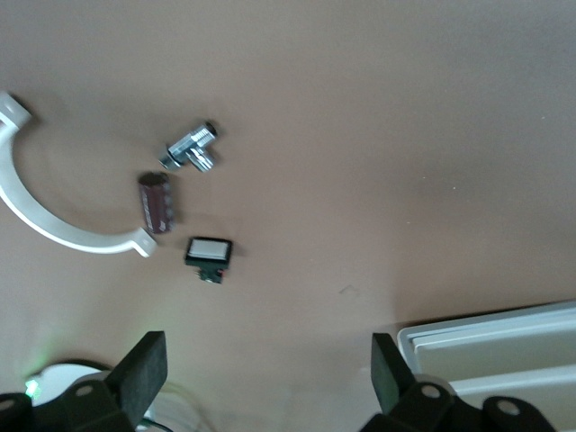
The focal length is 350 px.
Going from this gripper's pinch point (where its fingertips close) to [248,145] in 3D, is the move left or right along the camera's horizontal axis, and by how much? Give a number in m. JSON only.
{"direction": "left", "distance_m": 0.030}

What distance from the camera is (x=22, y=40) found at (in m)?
0.28

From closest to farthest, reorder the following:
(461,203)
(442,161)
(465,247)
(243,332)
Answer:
(442,161)
(461,203)
(465,247)
(243,332)

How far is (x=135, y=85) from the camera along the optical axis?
305 mm

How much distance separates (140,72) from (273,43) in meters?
0.12

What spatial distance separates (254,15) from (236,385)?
566mm

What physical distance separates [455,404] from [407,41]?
0.27 metres

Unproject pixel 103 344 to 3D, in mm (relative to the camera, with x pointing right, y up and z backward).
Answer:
(-294, -195, -541)

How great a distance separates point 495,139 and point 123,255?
428mm

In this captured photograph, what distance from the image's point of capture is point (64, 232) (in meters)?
0.39

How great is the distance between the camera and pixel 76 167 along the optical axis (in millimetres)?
355

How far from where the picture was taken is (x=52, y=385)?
1.797 feet

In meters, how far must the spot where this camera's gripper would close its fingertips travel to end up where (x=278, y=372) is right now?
0.46

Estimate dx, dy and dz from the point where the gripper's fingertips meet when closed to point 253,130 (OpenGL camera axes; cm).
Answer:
(-2.5, 14.6, -16.2)

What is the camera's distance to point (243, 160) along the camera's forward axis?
346 mm

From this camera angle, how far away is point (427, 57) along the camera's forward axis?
285 millimetres

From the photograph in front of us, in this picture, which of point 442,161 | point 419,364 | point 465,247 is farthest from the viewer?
point 419,364

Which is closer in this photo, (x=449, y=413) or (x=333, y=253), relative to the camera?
(x=449, y=413)

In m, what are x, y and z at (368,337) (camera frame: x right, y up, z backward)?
(0.115, -0.175, -0.517)

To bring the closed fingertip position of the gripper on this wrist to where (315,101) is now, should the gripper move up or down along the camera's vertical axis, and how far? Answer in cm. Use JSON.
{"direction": "up", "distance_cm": 16.7}

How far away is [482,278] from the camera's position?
0.44 metres

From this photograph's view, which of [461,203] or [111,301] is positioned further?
[111,301]

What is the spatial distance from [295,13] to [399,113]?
122 mm

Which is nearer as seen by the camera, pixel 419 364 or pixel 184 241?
pixel 184 241

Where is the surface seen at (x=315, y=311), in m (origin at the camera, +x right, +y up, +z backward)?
(0.034, -0.127, -0.482)

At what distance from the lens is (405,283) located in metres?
0.45

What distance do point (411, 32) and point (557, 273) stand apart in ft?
1.16
